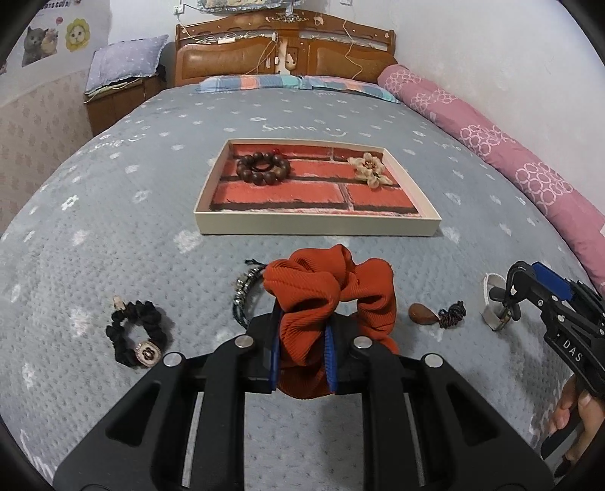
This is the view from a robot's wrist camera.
The real-world distance between the orange scrunchie @ (333, 290) and the black scrunchie @ (137, 338) is approximately 201 mm.
Relative to the camera, the spot at pixel (425, 136) sits at a depth of 744 mm.
Comparing the orange scrunchie @ (333, 290) and the black scrunchie @ (137, 338), the smaller distance from the camera belongs to the orange scrunchie.
Between the cream tray @ (318, 228) and the spot at pixel (385, 181), the nearer to the camera turns out to be the cream tray @ (318, 228).
